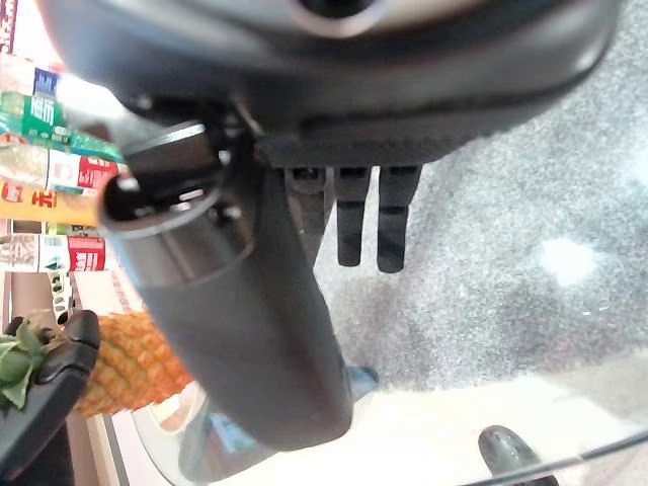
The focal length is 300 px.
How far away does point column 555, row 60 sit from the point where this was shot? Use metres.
0.041m
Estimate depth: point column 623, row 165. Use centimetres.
33.3cm
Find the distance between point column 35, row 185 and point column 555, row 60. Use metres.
0.495m
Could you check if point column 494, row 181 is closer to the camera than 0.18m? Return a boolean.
false
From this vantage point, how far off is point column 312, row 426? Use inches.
3.3in
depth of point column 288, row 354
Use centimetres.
6.6cm
